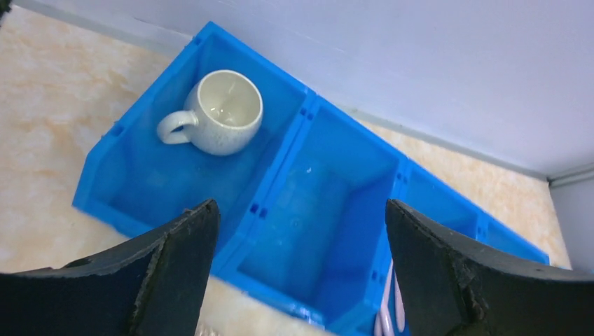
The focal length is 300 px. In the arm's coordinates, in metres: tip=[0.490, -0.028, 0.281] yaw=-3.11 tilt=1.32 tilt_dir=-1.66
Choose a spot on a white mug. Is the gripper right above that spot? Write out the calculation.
White mug: pixel (223, 112)
Going straight down, the gripper lands at: (227, 254)
Offset right in the picture ≈ -0.013 m
Offset up in the picture ≈ 0.193 m
Picture right, in the arm's axes = (cos(yaw), sin(yaw)) = (cos(-3.11), sin(-3.11)) = (-1.000, -0.032)
Picture up, in the arm's axes = (-sin(yaw), cos(yaw)) = (0.032, -1.000)
Move = offset right × picture right + offset up × picture up = -0.013 × (-1.000, -0.032) + 0.193 × (0.032, -1.000) = (0.019, -0.193) m
Goal = tip + move = (0.490, -0.028) + (0.019, -0.193) = (0.509, -0.221) m
Length of the move = √(0.019² + (-0.193)²) = 0.194 m
Lined up (within 0.02 m)? 0.194 ≥ 0.02, so no
